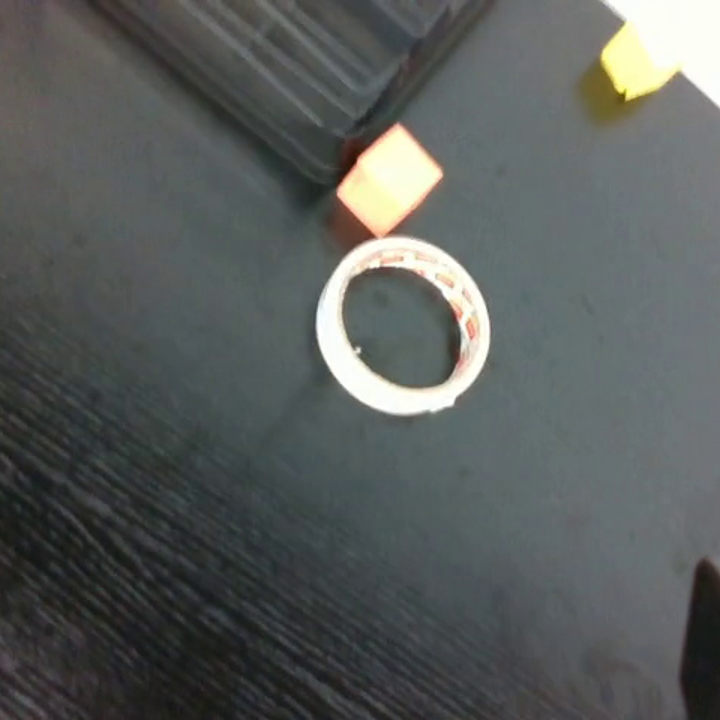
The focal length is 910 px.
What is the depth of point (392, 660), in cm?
44.5
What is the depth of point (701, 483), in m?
0.552
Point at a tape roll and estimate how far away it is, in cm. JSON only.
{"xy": [407, 254], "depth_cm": 50.0}
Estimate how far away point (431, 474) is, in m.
0.482
